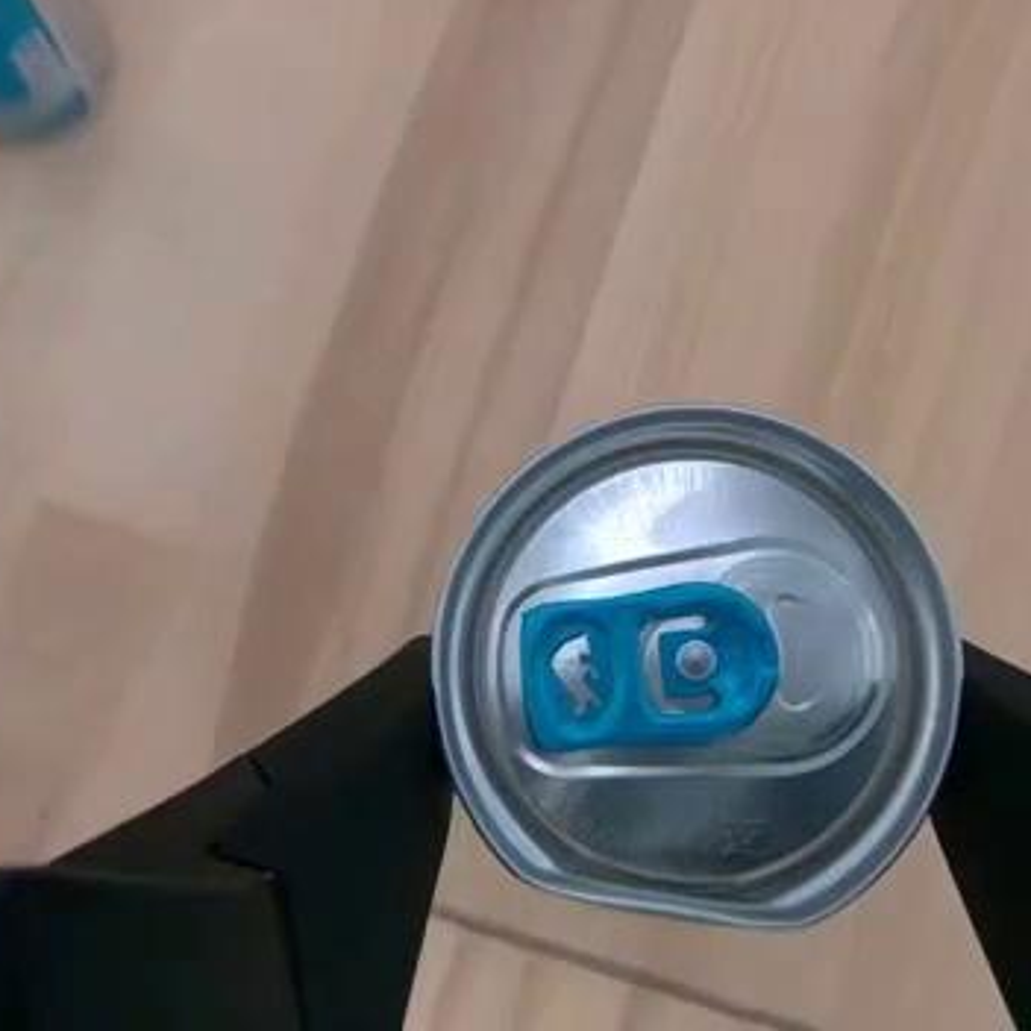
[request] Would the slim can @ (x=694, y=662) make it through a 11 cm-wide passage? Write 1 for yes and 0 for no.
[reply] 1
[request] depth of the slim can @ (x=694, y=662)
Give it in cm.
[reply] About 9.4 cm.
